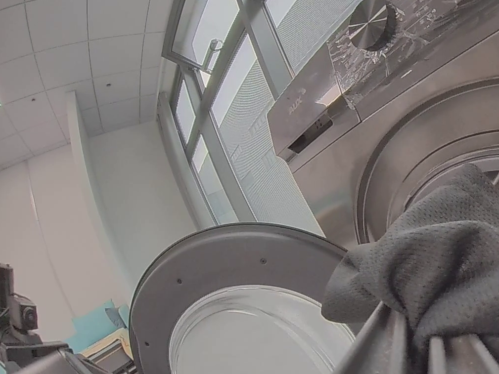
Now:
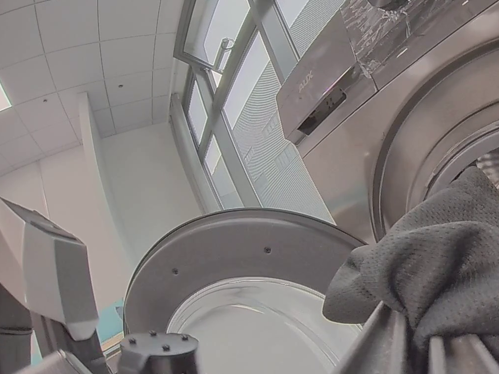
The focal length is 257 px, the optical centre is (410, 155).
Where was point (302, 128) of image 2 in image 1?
[292, 147]
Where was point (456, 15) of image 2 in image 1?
[429, 61]
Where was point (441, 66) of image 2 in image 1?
[416, 105]
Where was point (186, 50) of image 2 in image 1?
[175, 49]
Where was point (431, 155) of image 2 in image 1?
[408, 179]
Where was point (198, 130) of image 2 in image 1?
[185, 129]
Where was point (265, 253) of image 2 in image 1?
[262, 263]
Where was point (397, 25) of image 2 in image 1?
[378, 66]
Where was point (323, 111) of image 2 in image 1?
[312, 133]
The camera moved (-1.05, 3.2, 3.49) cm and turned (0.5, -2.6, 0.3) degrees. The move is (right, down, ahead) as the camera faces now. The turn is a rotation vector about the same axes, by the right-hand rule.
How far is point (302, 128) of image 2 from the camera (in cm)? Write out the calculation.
Same point in image 1: (292, 147)
Lens distortion: too large to triangulate
Depth by eye ≈ 36.4 cm
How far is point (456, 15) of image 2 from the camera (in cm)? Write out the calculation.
Same point in image 1: (429, 61)
Lens distortion: too large to triangulate
Depth by eye ≈ 20.5 cm
